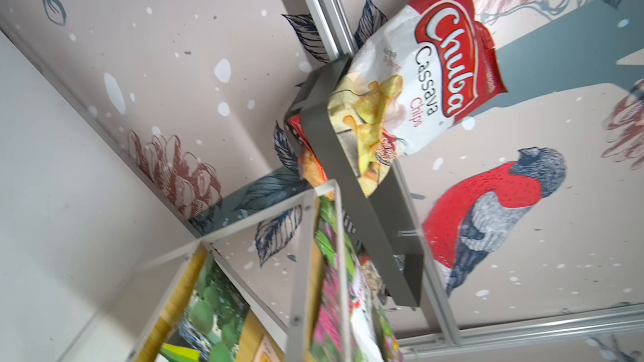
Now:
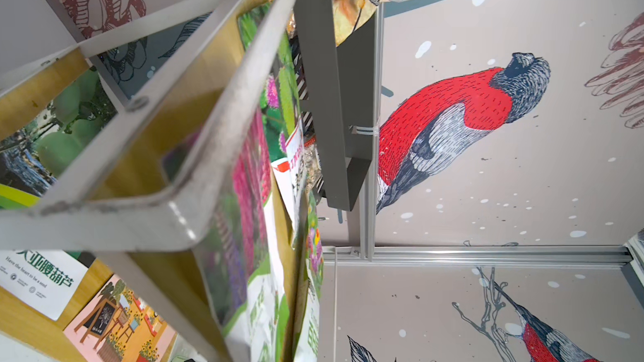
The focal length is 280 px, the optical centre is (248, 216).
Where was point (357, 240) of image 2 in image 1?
[437, 326]
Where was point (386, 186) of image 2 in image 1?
[449, 269]
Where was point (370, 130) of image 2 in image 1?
[414, 232]
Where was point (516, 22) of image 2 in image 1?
[509, 132]
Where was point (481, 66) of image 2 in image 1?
[494, 163]
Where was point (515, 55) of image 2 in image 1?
[521, 150]
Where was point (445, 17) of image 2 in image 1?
[447, 141]
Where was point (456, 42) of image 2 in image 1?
[464, 153]
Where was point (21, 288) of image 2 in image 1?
out of view
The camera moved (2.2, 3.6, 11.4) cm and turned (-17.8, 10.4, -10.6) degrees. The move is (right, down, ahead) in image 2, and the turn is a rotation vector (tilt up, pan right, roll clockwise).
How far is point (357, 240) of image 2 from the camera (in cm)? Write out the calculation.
Match in image 1: (437, 326)
Lens distortion: small, but non-square pixels can throw off triangulation
Estimated depth: about 82.1 cm
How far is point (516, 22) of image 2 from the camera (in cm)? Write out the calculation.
Match in image 1: (509, 132)
Lens distortion: small, but non-square pixels can throw off triangulation
Estimated depth: about 36.7 cm
